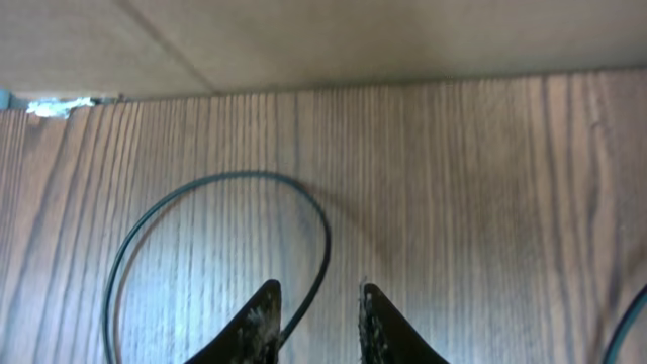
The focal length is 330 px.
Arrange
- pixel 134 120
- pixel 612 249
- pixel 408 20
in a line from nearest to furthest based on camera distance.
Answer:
1. pixel 408 20
2. pixel 612 249
3. pixel 134 120

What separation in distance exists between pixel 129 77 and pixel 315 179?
0.436 ft

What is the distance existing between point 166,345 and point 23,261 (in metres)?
0.126

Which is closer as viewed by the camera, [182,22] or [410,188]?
[182,22]

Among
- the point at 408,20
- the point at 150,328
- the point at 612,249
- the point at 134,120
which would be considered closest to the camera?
the point at 408,20

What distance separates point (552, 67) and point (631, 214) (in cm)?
9.0

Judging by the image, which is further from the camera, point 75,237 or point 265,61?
point 75,237

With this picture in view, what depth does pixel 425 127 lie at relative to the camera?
19.6 centimetres

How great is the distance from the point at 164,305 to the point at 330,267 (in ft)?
0.359

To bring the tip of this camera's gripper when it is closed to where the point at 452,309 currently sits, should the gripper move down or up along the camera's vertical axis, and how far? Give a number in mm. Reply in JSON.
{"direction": "down", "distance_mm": 36}

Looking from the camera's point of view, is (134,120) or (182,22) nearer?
(182,22)

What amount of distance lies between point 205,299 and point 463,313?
0.151 m

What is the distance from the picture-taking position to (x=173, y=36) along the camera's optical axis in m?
0.161

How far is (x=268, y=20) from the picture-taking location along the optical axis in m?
0.149

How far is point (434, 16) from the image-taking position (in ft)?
0.480

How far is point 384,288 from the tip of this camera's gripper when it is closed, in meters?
0.101

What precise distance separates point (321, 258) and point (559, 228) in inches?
5.19

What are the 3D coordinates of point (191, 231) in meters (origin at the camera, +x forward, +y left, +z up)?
(0.211, 0.086, -0.031)

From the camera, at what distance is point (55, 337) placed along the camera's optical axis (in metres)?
0.217

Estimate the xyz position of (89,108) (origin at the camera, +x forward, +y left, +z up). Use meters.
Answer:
(0.239, 0.173, 0.054)

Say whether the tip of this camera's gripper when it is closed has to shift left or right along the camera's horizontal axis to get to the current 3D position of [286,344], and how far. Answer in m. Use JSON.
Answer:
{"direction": "left", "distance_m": 0.021}

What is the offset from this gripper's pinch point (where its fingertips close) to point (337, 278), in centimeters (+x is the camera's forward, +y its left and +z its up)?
(9.7, -0.8, -2.2)

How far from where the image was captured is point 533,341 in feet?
0.559

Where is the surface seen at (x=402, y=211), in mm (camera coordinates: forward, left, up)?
(191, -45, -17)

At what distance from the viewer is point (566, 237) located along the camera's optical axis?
17.5 cm

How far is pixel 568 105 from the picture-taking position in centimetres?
18.5

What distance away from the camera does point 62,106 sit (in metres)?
0.242
